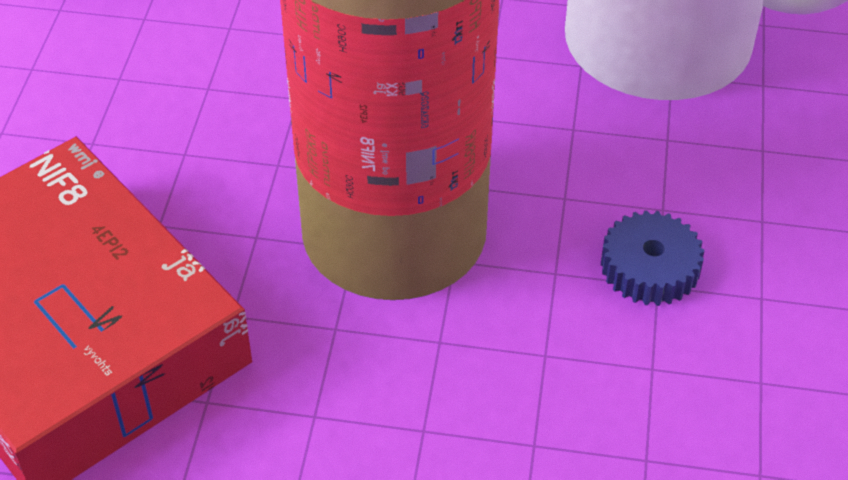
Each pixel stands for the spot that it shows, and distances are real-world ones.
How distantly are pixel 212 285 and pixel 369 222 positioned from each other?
49 mm

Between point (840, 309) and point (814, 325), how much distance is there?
11mm

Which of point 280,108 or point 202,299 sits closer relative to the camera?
point 202,299

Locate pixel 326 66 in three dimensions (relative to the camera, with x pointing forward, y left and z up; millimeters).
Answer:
(391, 26, 46)

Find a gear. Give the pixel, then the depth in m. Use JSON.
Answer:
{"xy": [652, 258], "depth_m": 0.459}

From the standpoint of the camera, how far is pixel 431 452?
1.390ft

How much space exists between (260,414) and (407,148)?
91mm

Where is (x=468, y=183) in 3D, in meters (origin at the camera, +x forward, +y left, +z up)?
(0.433, -0.013, 0.017)

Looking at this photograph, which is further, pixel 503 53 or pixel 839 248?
pixel 503 53

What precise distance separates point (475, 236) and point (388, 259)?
31 mm

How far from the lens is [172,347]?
16.27 inches

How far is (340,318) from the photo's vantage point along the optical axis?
0.46 metres

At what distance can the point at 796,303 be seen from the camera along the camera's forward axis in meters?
0.46

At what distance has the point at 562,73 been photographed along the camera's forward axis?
52.6 cm

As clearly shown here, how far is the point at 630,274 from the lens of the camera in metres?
0.45

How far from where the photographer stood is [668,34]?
0.49m

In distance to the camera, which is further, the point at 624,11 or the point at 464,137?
the point at 624,11

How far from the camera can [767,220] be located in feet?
1.58
